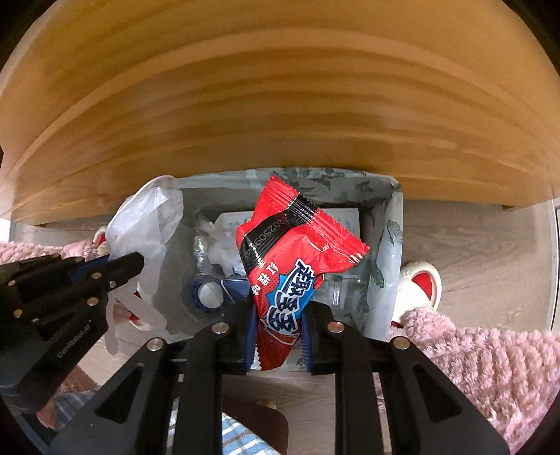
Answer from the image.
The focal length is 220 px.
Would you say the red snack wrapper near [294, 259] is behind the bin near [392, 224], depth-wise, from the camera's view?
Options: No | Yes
No
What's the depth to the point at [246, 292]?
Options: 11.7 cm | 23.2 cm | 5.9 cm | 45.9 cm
23.2 cm
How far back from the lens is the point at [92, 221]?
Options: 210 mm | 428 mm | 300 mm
428 mm
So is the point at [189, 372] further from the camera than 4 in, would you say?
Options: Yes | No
No
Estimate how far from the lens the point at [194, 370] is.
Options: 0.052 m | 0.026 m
0.052 m
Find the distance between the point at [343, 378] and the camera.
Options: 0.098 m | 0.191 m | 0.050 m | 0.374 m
0.050 m
